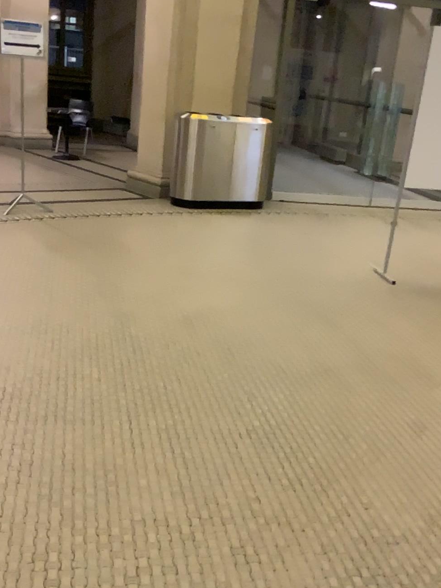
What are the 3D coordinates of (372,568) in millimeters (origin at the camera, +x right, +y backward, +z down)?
(495, -2338, 893)

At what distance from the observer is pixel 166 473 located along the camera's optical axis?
274 cm

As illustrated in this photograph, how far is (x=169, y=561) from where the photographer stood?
7.38 feet

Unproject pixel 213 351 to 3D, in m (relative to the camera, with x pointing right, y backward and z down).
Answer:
(-0.04, -3.96, 0.32)

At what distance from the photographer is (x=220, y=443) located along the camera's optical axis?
3.01 meters

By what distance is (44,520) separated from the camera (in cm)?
238

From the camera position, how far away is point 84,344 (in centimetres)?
387

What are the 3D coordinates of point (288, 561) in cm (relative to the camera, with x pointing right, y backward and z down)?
(22, -232, 87)

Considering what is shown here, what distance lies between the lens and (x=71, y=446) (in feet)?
9.35

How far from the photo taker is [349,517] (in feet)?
8.50

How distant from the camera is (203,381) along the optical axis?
11.7 feet

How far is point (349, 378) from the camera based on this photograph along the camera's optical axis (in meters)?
3.79
